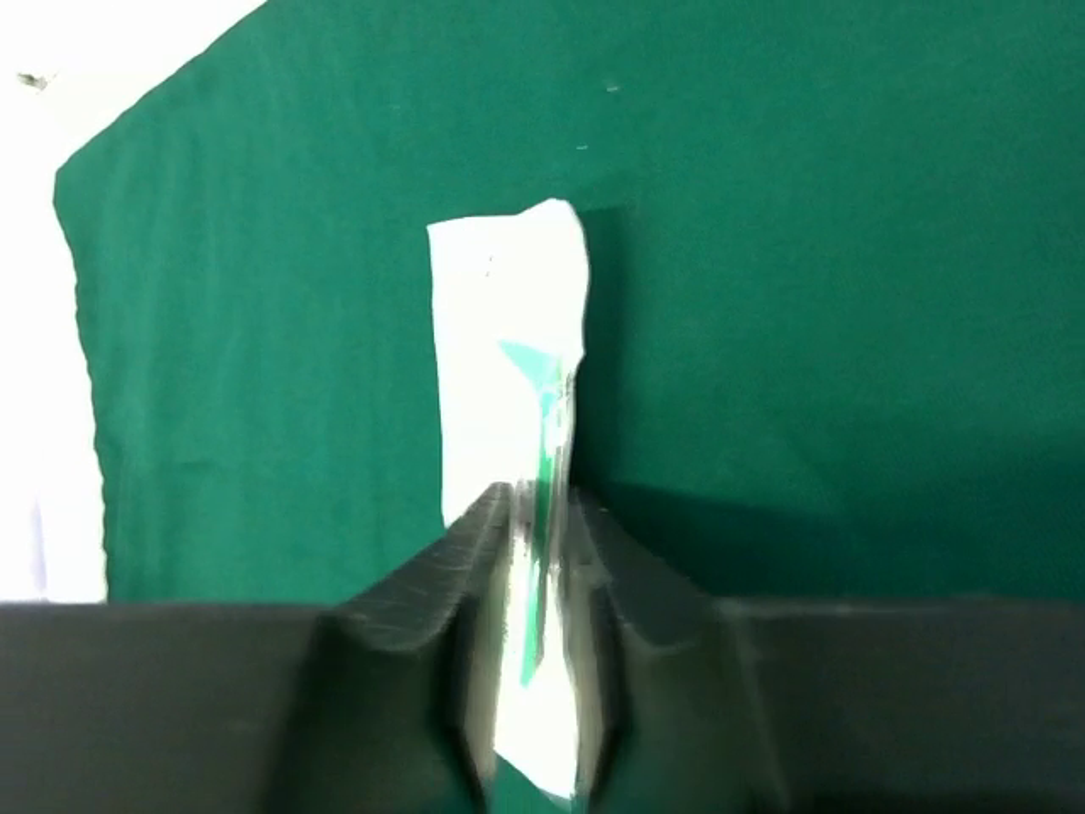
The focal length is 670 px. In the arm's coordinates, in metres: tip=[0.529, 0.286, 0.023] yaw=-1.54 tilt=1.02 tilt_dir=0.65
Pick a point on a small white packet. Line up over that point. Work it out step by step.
Small white packet: pixel (511, 272)
Spot straight below the gripper: (525, 488)
Gap right in the image ≈ -0.008 m
Gap up in the image ≈ 0.048 m
Image right, in the arm's axes = (cos(yaw), sin(yaw)) = (cos(-1.54), sin(-1.54)) = (0.031, -1.000)
Image up, in the arm's axes = (-sin(yaw), cos(yaw)) = (1.000, 0.031)
Move = gap right × image right + gap up × image up = -0.008 × (0.031, -1.000) + 0.048 × (1.000, 0.031) = (0.048, 0.009) m
Target = tip + move = (0.529, 0.286) + (0.048, 0.009) = (0.577, 0.295) m
Length of the move = √(0.048² + 0.009²) = 0.049 m
Already lined up (within 0.02 m)? 0.049 ≥ 0.02, so no
